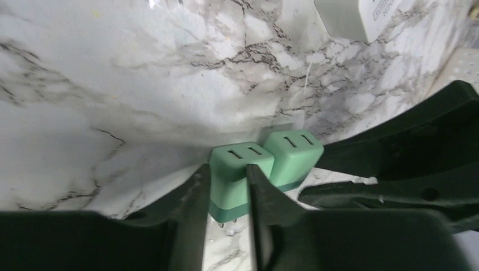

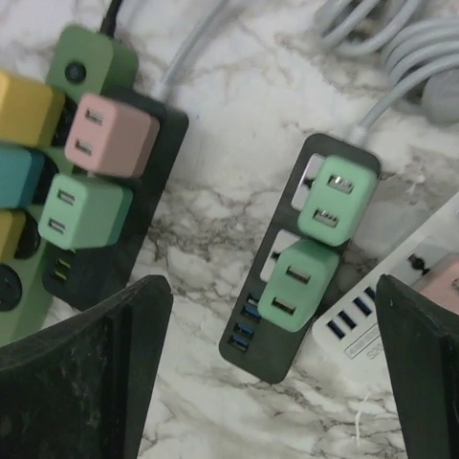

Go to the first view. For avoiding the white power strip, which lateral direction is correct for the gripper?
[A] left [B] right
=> A
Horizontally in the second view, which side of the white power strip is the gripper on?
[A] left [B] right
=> A
